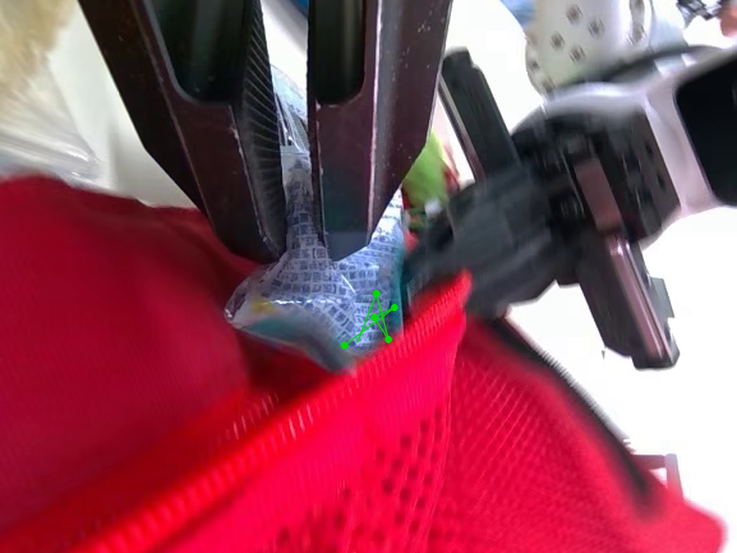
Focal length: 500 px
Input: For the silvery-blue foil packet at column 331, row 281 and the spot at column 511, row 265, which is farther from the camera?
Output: That's the spot at column 511, row 265.
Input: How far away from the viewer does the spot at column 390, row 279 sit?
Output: Its depth is about 9.8 centimetres.
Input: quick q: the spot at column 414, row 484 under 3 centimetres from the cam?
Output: nope
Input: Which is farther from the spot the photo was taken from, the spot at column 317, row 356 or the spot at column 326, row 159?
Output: The spot at column 317, row 356, I'd say.
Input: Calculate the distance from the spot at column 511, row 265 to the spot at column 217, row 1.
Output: I get 9.1 centimetres.
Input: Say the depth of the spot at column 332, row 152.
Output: I'd say 6.4 centimetres.
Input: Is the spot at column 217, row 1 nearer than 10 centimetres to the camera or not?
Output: yep
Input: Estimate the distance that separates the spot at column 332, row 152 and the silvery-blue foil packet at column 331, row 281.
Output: Best guess: 2.9 centimetres.
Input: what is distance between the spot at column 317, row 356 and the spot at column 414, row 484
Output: 2.7 centimetres
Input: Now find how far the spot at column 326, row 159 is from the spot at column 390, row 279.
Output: Just about 3.8 centimetres.
